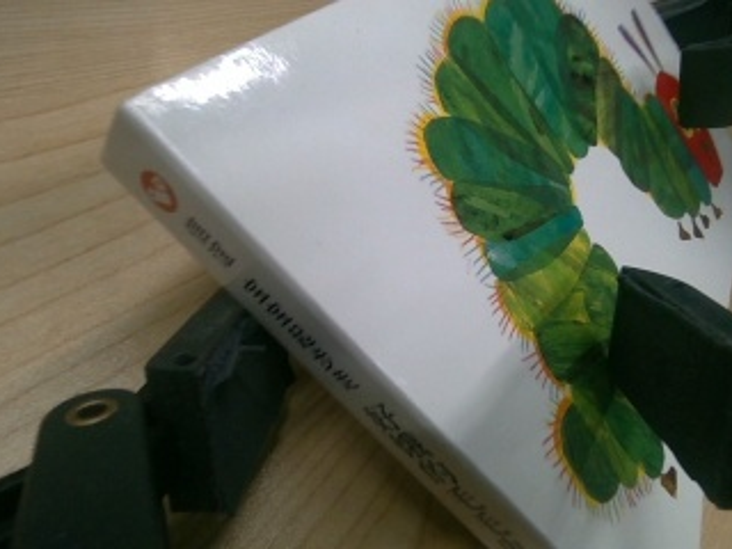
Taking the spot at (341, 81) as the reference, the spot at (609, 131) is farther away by 4.5 centimetres.
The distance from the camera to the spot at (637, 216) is 11.8 centimetres.
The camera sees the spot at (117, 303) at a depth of 10.2 centimetres.
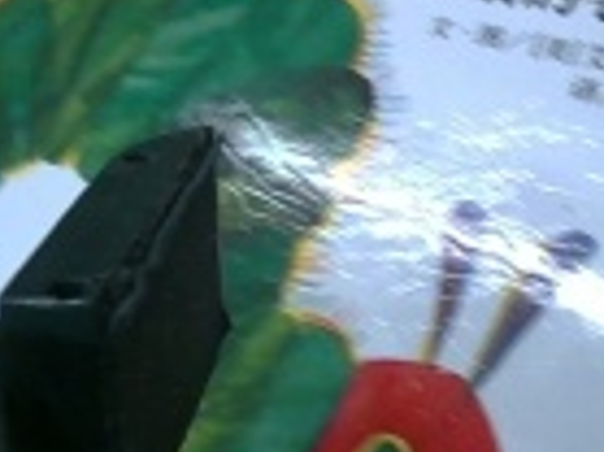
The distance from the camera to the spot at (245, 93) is 14.9 centimetres.
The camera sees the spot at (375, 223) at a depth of 12.9 centimetres.
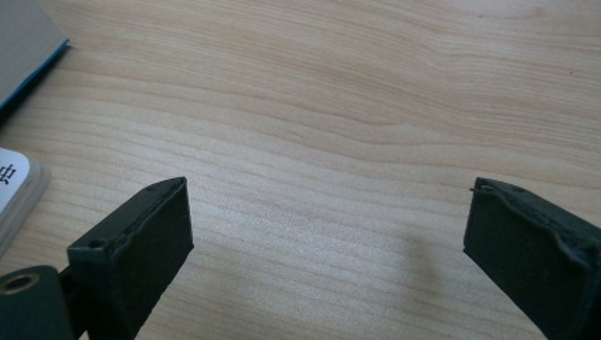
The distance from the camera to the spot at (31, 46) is 14.1 centimetres.
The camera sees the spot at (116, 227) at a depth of 6.4 centimetres.
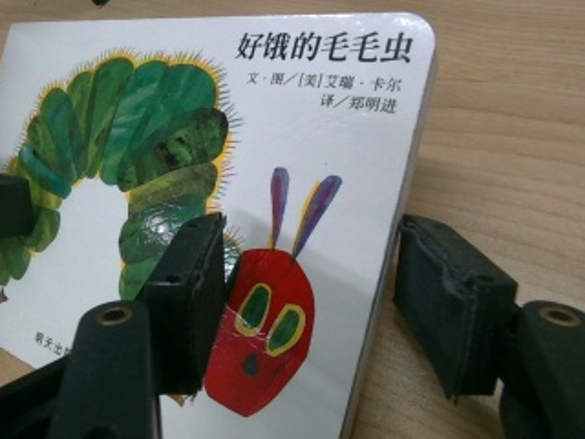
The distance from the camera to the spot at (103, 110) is 12.9 centimetres.
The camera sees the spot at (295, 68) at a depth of 9.6 centimetres.
